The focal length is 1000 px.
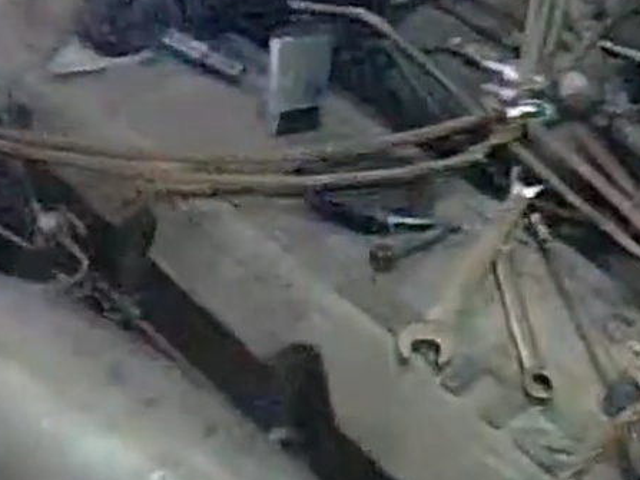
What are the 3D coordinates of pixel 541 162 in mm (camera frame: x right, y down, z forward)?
(154, -54, 700)

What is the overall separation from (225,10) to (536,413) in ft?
1.409

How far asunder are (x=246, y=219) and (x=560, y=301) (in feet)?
0.702

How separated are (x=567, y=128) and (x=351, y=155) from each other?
0.154m

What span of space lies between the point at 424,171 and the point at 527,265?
111 millimetres

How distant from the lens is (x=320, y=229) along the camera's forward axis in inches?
26.67

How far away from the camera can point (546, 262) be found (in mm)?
670

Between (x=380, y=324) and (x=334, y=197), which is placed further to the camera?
(x=334, y=197)

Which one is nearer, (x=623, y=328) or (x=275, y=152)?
(x=623, y=328)

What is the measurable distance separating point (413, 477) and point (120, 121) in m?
0.356

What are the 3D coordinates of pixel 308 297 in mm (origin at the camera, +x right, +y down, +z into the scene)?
(-7, 36, 638)

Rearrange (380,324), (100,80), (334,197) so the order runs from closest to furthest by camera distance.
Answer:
(380,324) → (334,197) → (100,80)

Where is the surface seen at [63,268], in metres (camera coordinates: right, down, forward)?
(-0.185, 0.020, 0.722)

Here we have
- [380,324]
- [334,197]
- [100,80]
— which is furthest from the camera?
[100,80]

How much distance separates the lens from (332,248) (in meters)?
0.664

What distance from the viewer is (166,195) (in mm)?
712

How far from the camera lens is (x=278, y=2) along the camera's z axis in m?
0.838

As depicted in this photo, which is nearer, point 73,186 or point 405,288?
point 405,288

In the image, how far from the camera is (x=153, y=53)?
803 millimetres

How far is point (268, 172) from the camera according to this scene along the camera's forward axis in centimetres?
72.5

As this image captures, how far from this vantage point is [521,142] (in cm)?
72.4

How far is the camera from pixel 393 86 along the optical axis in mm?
896

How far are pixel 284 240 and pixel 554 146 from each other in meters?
0.199
